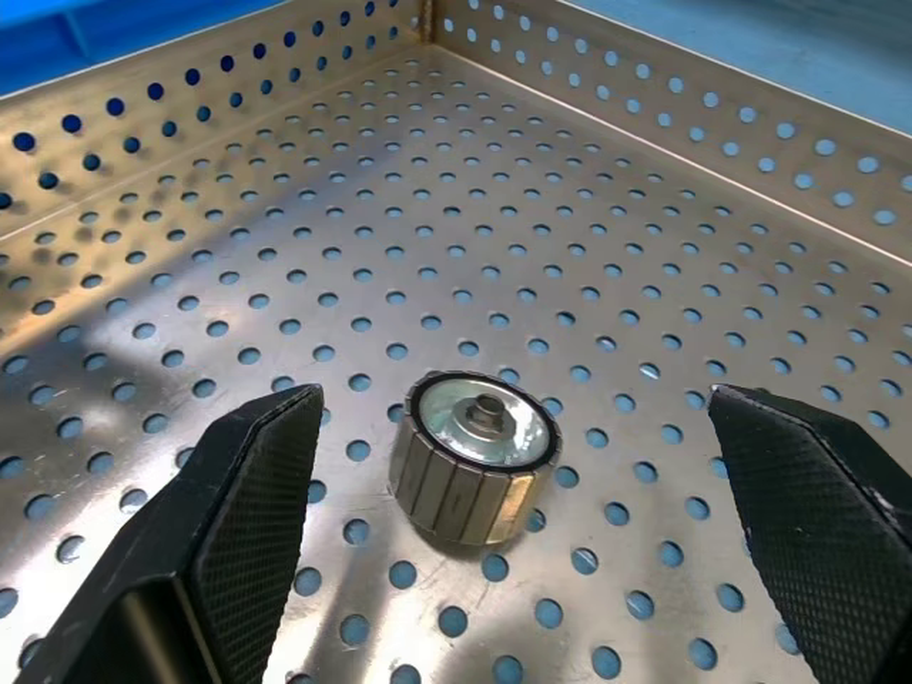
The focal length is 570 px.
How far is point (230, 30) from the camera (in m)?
0.209
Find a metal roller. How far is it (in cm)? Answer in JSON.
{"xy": [476, 448], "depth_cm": 11.8}
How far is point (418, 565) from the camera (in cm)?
13.0
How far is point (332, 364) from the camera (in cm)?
16.3
